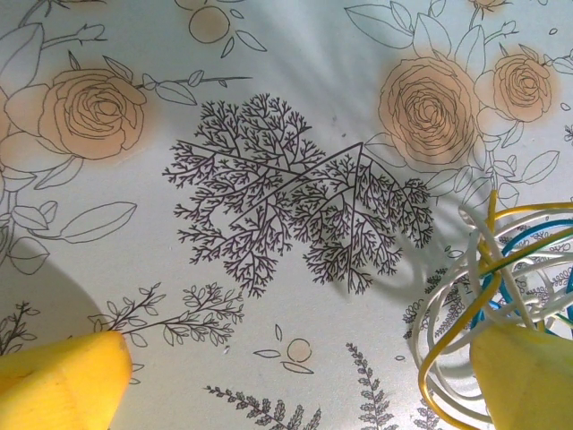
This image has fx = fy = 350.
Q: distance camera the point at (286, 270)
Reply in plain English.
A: It's roughly 4.1 inches from the lens.
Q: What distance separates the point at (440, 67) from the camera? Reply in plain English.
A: About 4.8 inches from the camera.
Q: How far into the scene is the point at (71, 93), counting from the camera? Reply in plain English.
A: Roughly 3.8 inches from the viewpoint.
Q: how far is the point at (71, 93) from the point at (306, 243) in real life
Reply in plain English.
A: 3.1 inches
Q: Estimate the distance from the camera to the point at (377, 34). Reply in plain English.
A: It's 4.6 inches away.
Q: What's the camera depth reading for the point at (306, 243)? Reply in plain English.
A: Approximately 4.2 inches.
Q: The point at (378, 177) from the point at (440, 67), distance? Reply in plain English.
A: Best guess: 1.9 inches.
